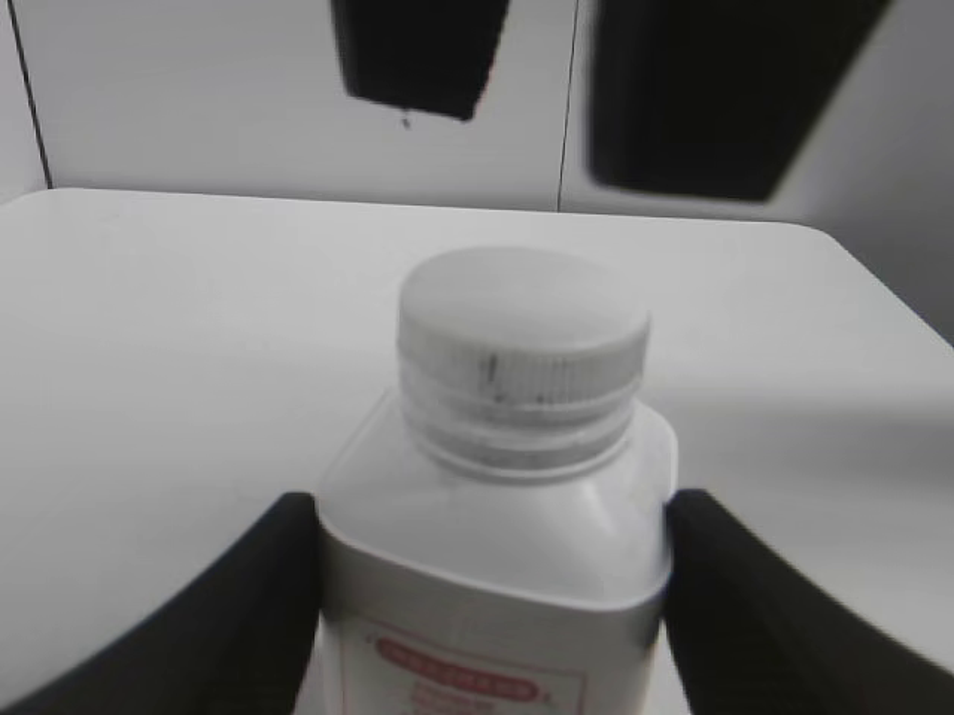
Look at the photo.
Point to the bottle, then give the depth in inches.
(x=492, y=581), 3.6 in
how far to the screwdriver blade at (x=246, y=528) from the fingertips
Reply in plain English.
I can't answer that: there isn't a screwdriver blade in the photo.
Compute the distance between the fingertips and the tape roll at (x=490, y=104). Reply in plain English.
I can't tell, because I don't see any tape roll.
